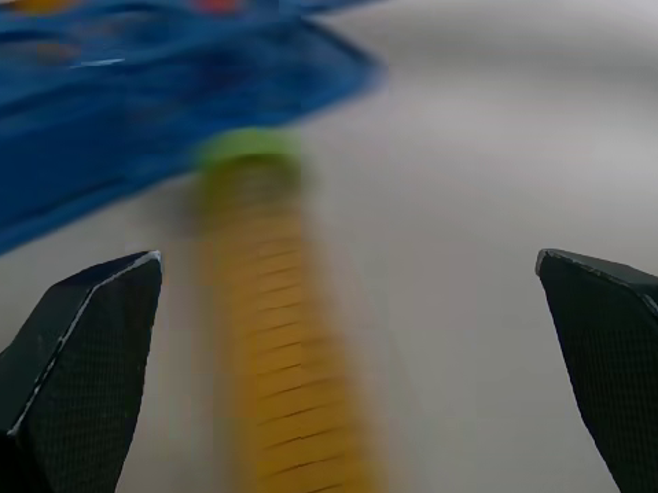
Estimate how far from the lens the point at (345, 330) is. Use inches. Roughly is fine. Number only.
6
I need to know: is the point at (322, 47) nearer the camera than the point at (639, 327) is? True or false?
false
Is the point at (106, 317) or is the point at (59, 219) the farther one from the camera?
point at (59, 219)
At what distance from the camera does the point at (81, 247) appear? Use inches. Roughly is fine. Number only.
6
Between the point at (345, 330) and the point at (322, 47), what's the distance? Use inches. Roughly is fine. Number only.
6
